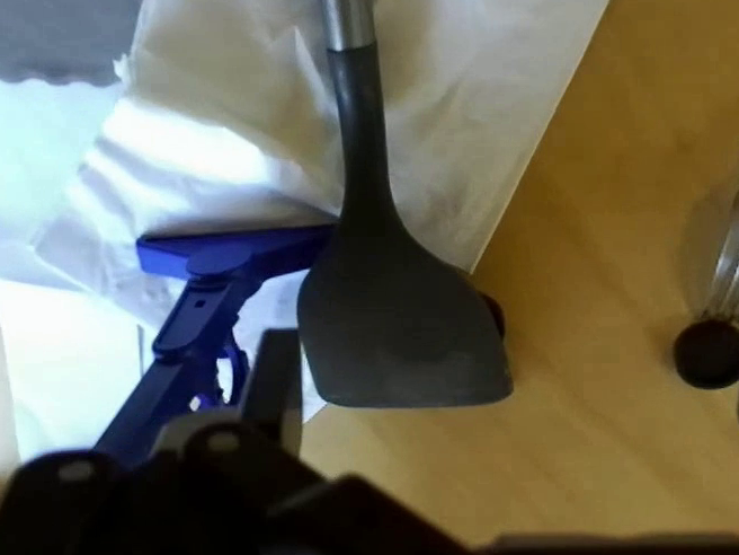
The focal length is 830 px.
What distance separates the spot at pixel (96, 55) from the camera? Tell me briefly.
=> About 30.1cm from the camera.
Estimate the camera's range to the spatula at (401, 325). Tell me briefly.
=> Maybe 35.2cm.
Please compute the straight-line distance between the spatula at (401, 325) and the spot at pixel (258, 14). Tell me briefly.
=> Approximately 13.9cm.
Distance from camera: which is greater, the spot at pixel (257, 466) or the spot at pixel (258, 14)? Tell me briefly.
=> My answer is the spot at pixel (258, 14).
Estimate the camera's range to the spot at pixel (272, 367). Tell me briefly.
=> I'd say 14.2cm.
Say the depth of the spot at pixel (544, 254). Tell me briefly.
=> Looks like 35.0cm.
